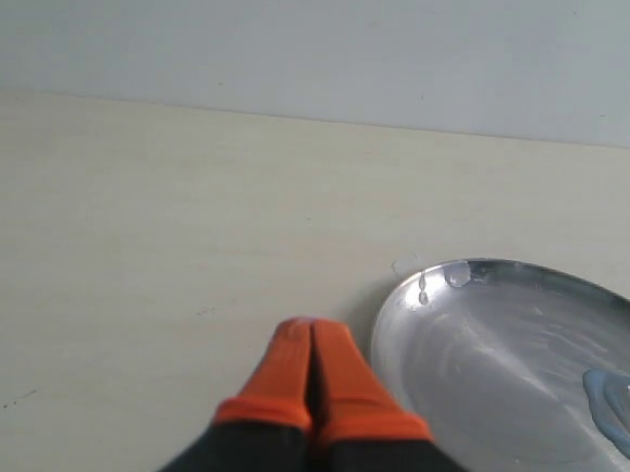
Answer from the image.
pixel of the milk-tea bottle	Not in view.
steel plate pixel	(486, 344)
pixel of the table	(128, 257)
lens-to-spot at pixel (246, 47) distance	60.6 cm.
